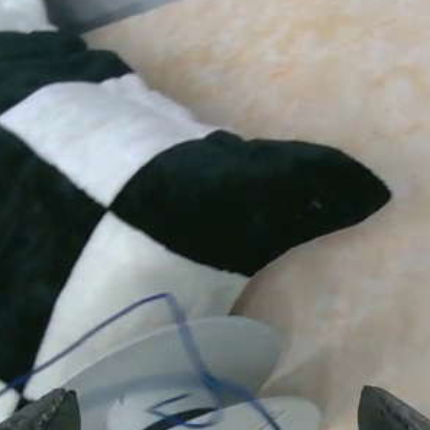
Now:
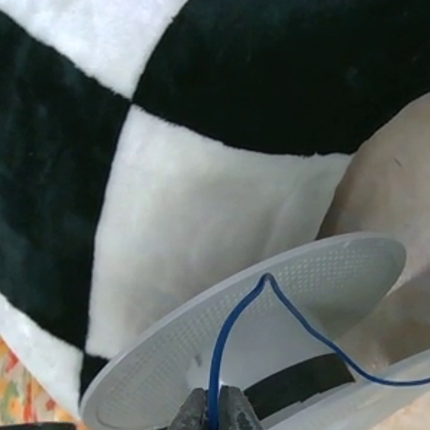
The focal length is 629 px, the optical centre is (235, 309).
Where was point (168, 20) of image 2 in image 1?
[143, 163]
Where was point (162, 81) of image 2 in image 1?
[132, 200]
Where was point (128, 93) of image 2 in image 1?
[106, 203]
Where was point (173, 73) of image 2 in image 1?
[140, 195]
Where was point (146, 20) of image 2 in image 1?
[128, 161]
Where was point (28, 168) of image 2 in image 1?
[14, 244]
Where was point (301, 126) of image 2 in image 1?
[219, 247]
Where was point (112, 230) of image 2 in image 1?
[70, 298]
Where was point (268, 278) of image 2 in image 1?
[185, 338]
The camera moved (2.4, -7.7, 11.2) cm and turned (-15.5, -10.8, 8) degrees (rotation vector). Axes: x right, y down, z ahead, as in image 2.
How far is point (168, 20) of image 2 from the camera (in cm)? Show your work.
Match in image 1: (143, 163)
Lens distortion: small
Without the rotation = (143, 163) rotated by (15.5, 10.8, -8) degrees = (225, -22)
Parallax in x = 225 - 168 = 57 px
Pixels from centre = 225 - 235 = -10 px
Depth = (focal length * move right - pixels from centre * move ahead) / parallax = (629 * 2.4 - (-10) * 11.2) / 57 = (1509.6 - (-112)) / 57 = 1621.6 / 57 = 28.4 cm
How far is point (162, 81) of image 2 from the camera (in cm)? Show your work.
Match in image 1: (132, 200)
Lens distortion: small
Without the rotation = (132, 200) rotated by (15.5, 10.8, -8) degrees = (221, 23)
Parallax in x = 221 - 162 = 59 px
Pixels from centre = 221 - 235 = -14 px
Depth = (focal length * move right - pixels from centre * move ahead) / parallax = (629 * 2.4 - (-14) * 11.2) / 59 = (1509.6 - (-156.8)) / 59 = 1666.4 / 59 = 28.2 cm
